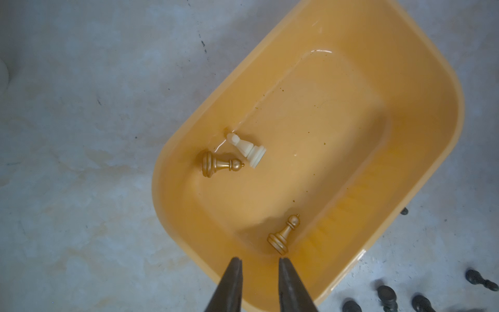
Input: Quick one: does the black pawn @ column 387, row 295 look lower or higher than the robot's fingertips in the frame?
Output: lower
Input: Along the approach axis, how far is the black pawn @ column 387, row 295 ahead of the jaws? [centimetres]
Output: 4.7 cm
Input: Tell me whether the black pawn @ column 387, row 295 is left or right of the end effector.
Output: right
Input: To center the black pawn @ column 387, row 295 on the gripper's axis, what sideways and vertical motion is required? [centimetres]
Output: right by 14.8 cm, down by 12.1 cm
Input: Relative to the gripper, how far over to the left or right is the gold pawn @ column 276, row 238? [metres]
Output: right by 0.024 m
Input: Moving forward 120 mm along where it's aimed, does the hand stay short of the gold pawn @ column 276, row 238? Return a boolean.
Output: false
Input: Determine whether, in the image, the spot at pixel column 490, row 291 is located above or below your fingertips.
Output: below
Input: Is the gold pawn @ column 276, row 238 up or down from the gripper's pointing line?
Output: down
